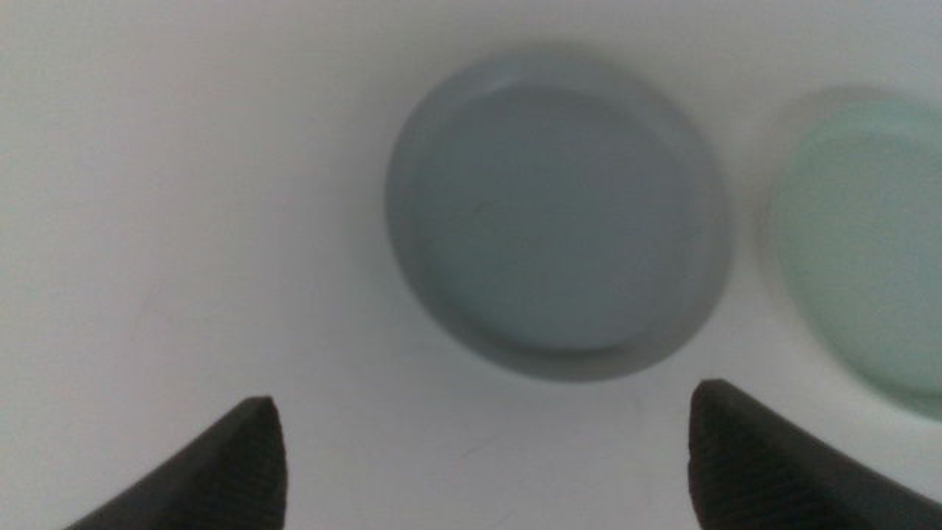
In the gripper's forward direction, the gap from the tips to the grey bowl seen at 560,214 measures 9in.
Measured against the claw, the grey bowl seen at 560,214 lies right.
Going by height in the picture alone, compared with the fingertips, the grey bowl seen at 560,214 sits higher.
